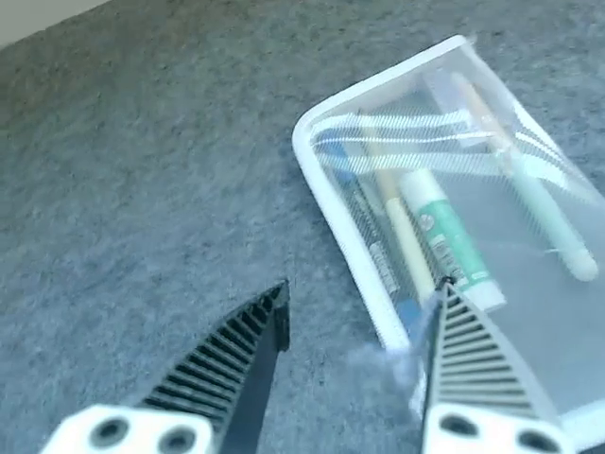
Comparing how far pixel (500, 131) and pixel (391, 366) are from the camera, the farther is pixel (500, 131).
The scene depth at pixel (25, 314) is 0.284 metres.
Measured from the camera, pixel (359, 43) sits behind pixel (164, 348) by 0.050 metres.
From the camera's viewpoint, the closer of pixel (543, 172) and pixel (49, 27) is pixel (543, 172).
